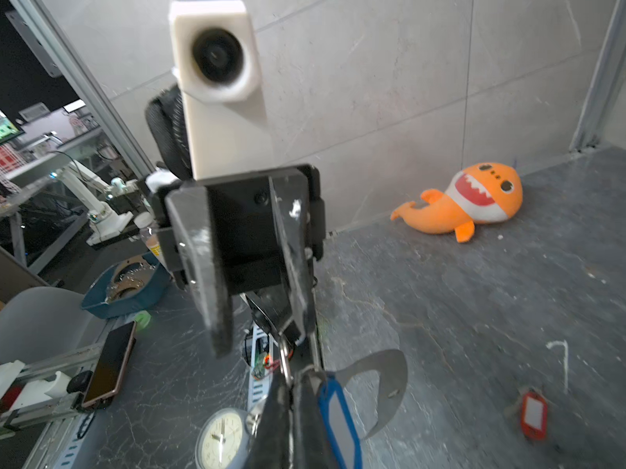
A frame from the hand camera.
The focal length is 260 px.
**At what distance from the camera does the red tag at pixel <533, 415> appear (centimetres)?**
33.5

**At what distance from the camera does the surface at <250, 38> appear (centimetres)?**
10.2

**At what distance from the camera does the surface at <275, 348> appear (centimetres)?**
48.3

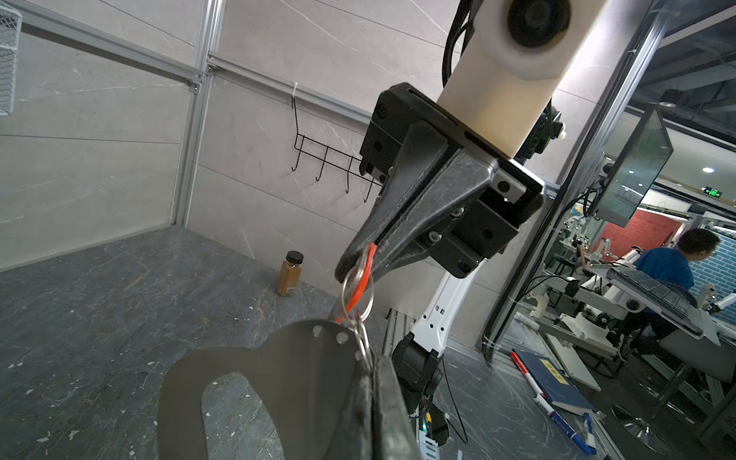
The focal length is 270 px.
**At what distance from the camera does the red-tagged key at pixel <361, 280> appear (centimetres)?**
9.7

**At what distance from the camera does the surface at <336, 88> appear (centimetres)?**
73.1

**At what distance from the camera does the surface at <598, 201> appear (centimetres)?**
51.3

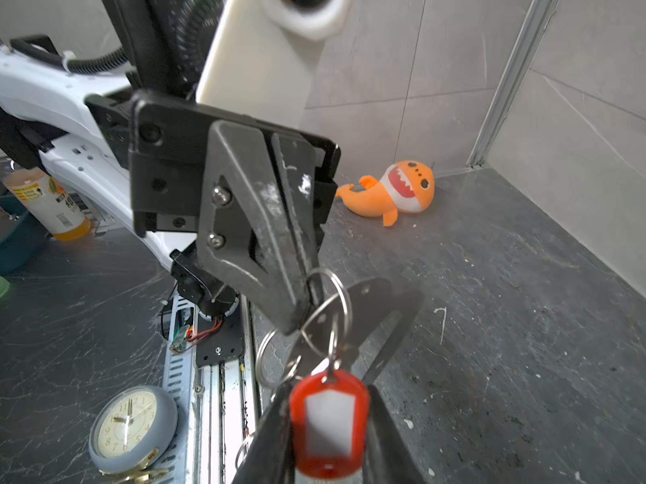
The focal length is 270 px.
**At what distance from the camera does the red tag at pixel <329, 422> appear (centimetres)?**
7.1

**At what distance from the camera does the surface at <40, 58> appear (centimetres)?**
26.3

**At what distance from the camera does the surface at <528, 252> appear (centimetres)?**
56.2

